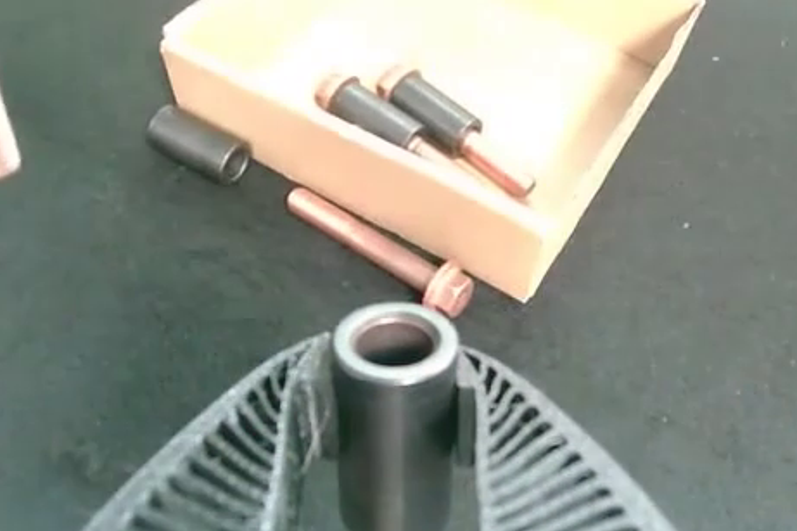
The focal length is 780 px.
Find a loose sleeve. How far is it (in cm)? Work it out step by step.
Location: (199, 142)
Edge pixels: (151, 120), (245, 170)
Size in pixels = sqrt((245 - 151)**2 + (170 - 120)**2) = 106 px
True size ~ 3.8 cm
Distance = focal length * true size / size in pixels = 780 * 3.8 / 106 = 28.0 cm
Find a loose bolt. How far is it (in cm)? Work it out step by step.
Location: (372, 244)
Edge pixels: (289, 208), (469, 300)
Size in pixels = sqrt((469 - 289)**2 + (300 - 208)**2) = 202 px
True size ~ 7.4 cm
Distance = focal length * true size / size in pixels = 780 * 7.4 / 202 = 28.6 cm
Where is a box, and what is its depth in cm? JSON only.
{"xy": [389, 198], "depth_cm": 26.7}
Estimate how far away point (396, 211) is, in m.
0.270
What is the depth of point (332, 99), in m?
0.305
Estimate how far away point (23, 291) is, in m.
0.254
